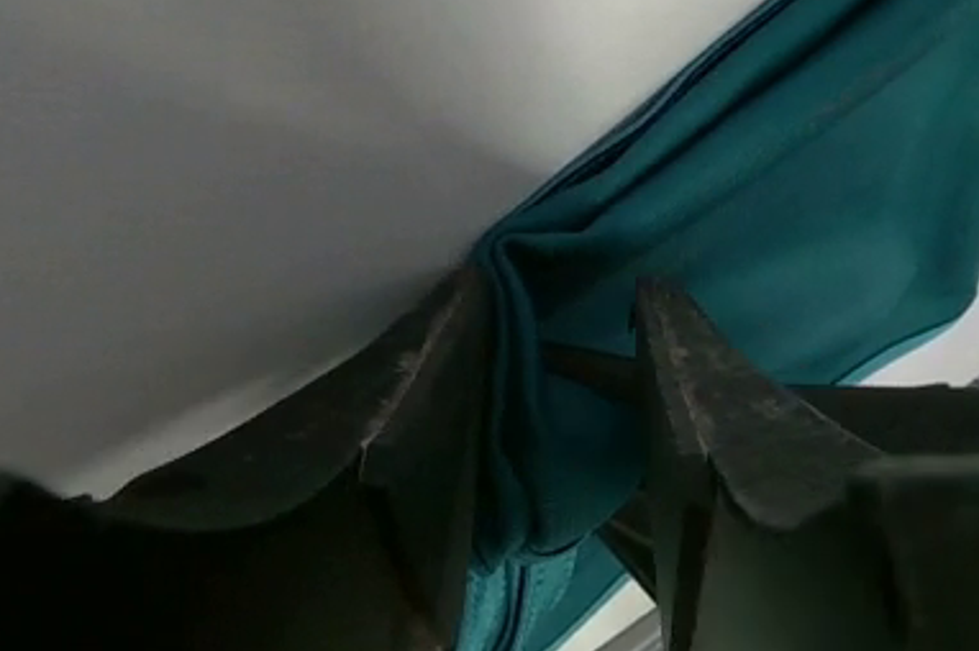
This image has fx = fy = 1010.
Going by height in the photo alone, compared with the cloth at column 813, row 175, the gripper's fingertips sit lower.
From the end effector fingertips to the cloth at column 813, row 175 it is 3.3 inches.
